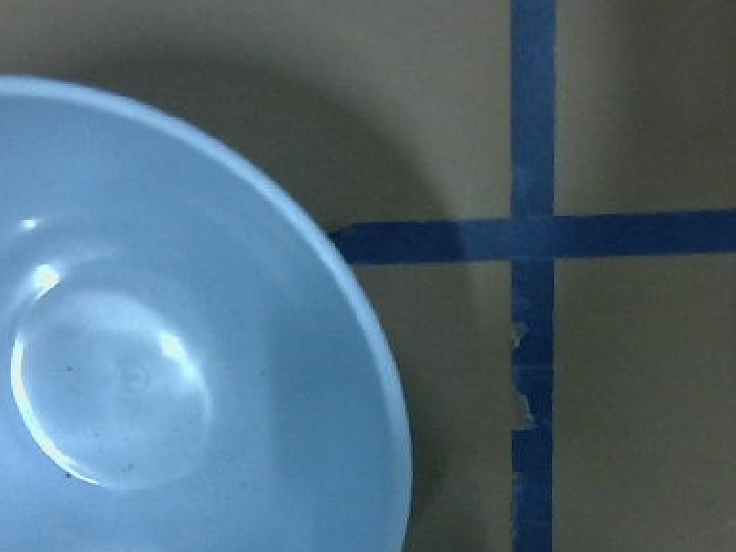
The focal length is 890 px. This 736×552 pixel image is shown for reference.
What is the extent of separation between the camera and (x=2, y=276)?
20.1 centimetres

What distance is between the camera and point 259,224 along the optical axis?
17.1 centimetres

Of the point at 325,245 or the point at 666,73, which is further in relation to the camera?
the point at 666,73

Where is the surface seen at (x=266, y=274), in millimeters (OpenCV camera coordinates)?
(-21, 0, 184)

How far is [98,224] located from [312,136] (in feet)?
0.163

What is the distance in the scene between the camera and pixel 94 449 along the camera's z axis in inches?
8.27

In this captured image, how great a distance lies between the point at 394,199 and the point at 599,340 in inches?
2.25

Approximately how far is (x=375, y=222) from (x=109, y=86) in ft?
0.214

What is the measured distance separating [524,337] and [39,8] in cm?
12.8

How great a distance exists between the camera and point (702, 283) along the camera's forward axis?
198 millimetres

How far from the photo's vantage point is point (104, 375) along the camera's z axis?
207mm

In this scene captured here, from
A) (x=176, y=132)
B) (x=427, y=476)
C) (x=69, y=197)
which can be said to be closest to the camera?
(x=176, y=132)

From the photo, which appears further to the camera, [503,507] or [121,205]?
[503,507]

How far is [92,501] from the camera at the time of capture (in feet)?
0.692

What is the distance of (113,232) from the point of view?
0.194 metres

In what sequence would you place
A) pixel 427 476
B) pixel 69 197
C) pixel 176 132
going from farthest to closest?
pixel 427 476 → pixel 69 197 → pixel 176 132

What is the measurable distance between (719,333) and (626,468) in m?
0.039

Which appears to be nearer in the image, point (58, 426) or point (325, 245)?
point (325, 245)

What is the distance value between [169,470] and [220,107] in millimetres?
85

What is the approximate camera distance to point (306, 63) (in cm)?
19.5

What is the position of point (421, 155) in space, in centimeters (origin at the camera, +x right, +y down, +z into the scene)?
(1.2, -2.7, 19.7)

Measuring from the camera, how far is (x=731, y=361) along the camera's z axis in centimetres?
20.1

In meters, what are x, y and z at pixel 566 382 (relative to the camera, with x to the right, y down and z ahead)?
(0.046, 0.025, 0.204)
